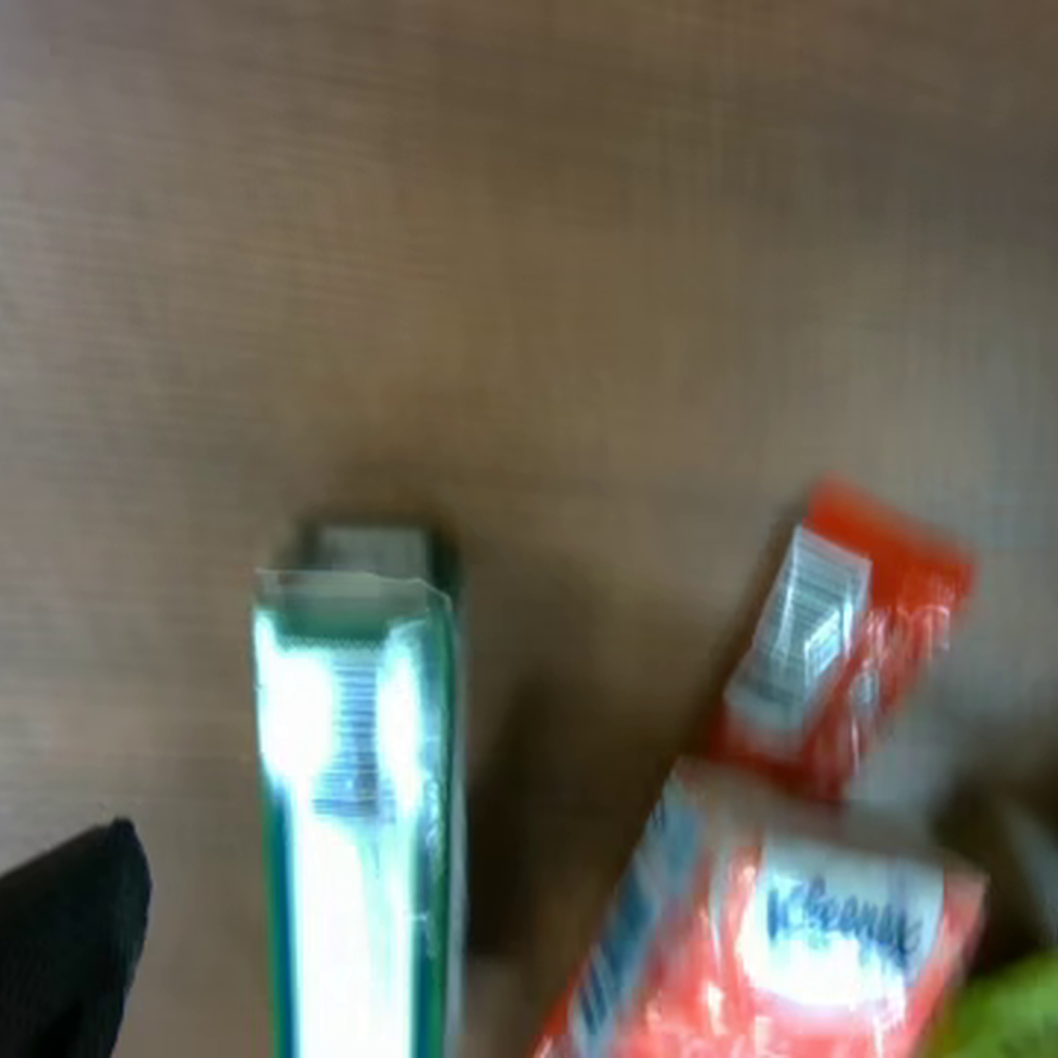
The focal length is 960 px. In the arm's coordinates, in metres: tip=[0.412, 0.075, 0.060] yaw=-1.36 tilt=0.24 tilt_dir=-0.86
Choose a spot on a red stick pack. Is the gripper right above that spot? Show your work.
Red stick pack: pixel (871, 586)
Where the gripper would land: (518, 607)
Error right in the picture ≈ 0.062 m
Error up in the picture ≈ 0.001 m
Picture right, in the arm's axes = (cos(yaw), sin(yaw)) = (cos(-1.36), sin(-1.36)) = (0.209, -0.978)
Picture up, in the arm's axes = (-sin(yaw), cos(yaw)) = (0.978, 0.209)
Move = error right · picture right + error up · picture up = 0.062 · (0.209, -0.978) + 0.001 · (0.978, 0.209) = (0.014, -0.060) m
Goal = tip + move = (0.412, 0.075) + (0.014, -0.060) = (0.426, 0.015) m
Length of the move = √(0.014² + (-0.060)²) = 0.062 m
Lined up (within 0.02 m)? 0.062 ≥ 0.02, so no
